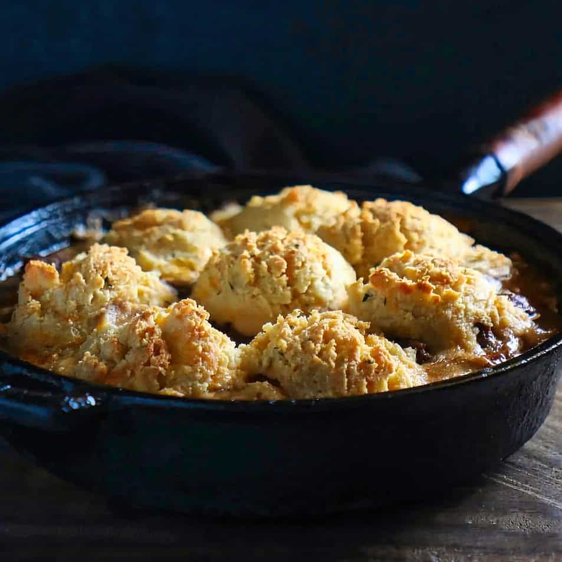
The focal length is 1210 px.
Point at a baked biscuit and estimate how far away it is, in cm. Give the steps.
Location: (434, 302)
Opposite edges: (349, 288), (532, 323)
Size in the image = √((532 - 349)² + (323 - 288)²) = 186 px
True size ≈ 7.9 cm
Depth = focal length × true size / size in the image = 1210 × 7.9 / 186 = 51.4 cm
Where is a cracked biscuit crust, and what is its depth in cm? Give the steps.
Location: (328, 358)
Opposite edges: (241, 349), (421, 370)
Size in the image = √((421 - 241)² + (370 - 349)²) = 181 px
True size ≈ 7.1 cm
Depth = focal length × true size / size in the image = 1210 × 7.1 / 181 = 47.5 cm
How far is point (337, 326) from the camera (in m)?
0.479
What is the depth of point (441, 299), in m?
0.510
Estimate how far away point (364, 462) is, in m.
0.454
